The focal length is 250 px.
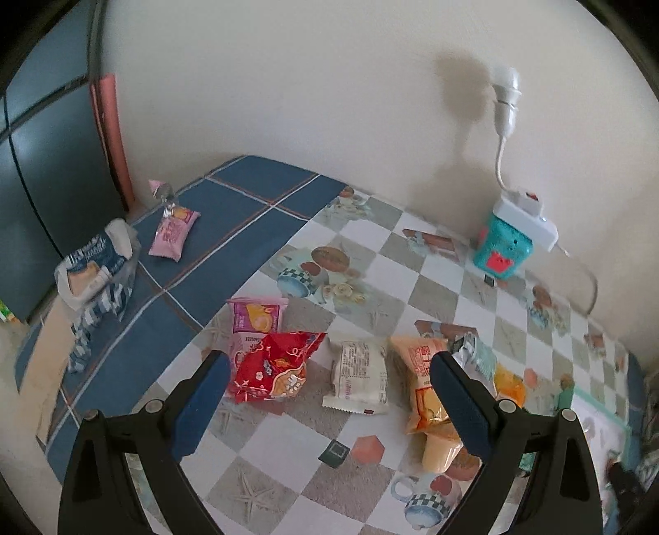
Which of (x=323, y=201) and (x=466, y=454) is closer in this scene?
(x=466, y=454)

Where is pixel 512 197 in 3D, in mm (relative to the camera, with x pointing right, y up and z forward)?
(274, 127, 287)

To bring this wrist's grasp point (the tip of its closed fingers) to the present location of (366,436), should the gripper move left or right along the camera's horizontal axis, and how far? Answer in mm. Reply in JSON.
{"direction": "right", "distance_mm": 36}

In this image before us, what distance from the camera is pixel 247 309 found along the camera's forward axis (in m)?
0.24

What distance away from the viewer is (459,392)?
0.08m

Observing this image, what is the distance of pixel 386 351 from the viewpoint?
0.865 feet

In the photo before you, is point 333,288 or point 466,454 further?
point 333,288

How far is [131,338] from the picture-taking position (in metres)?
0.23

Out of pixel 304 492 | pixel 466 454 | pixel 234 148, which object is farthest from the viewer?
pixel 234 148

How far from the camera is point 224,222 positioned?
371 mm

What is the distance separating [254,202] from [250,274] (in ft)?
0.54

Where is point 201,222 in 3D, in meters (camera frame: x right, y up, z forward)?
(-0.207, 0.099, 0.367)

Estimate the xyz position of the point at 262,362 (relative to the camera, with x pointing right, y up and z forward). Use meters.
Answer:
(-0.047, -0.058, 0.172)

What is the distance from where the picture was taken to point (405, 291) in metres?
0.32

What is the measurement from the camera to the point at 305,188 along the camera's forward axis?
0.45m

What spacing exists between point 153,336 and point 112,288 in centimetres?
7.8

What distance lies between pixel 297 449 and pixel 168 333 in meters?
0.19

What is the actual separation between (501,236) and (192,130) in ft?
2.64

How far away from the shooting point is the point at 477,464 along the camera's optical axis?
0.593 ft

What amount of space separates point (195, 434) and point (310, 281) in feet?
0.83

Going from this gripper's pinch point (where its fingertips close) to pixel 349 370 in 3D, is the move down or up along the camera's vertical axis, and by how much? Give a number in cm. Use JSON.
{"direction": "down", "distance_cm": 4.8}

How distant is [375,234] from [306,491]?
1.147 ft

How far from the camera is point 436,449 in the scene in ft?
0.56

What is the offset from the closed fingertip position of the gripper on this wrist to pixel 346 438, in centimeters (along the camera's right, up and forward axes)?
(1.7, -10.9, 7.2)

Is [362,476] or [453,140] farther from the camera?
[453,140]

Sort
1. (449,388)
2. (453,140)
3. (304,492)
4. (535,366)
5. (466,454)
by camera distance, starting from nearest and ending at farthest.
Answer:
1. (449,388)
2. (304,492)
3. (466,454)
4. (535,366)
5. (453,140)

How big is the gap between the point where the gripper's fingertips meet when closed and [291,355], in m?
0.06
